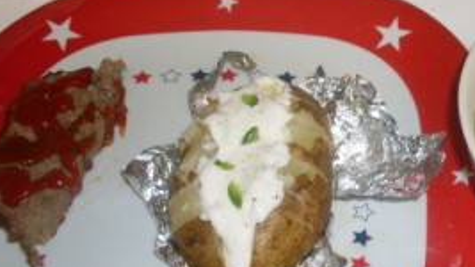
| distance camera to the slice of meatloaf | 593mm |
